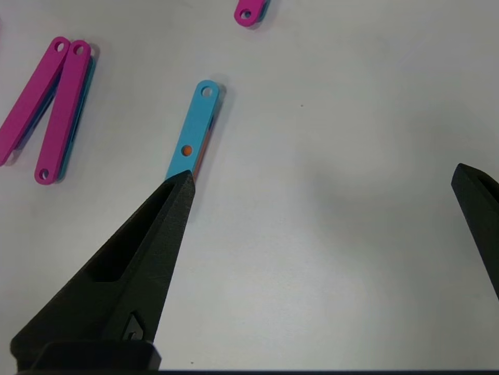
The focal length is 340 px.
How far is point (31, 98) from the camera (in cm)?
29.4
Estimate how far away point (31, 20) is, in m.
0.317
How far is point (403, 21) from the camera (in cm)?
26.7
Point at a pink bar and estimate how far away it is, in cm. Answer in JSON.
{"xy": [72, 81], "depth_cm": 28.9}
